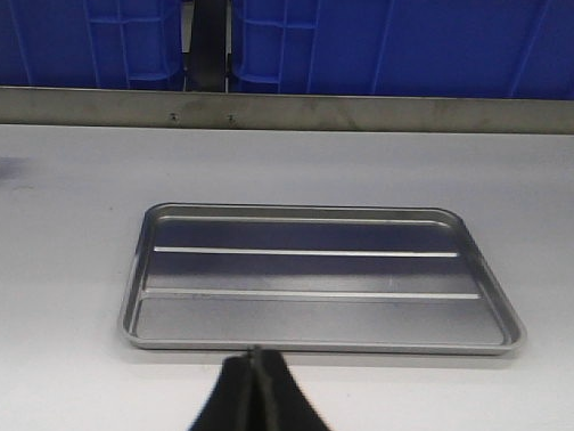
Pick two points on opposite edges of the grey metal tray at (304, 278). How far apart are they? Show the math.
Actual span ≈ 23.8 cm
Opposite edges: (132, 276), (497, 281)
Apparent span = √((497 − 132)² + (281 − 276)²) = 365 px
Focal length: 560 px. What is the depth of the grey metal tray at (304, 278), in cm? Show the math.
Depth = focal length × actual span / apparent span = 560 × 23.8 / 365 = 36.5 cm
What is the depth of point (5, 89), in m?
0.543
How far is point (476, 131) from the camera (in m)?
0.575
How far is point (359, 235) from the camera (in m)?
0.417
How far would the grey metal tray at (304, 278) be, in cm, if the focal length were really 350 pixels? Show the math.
Depth = focal length × actual span / apparent span = 350 × 23.8 / 365 = 22.8 cm
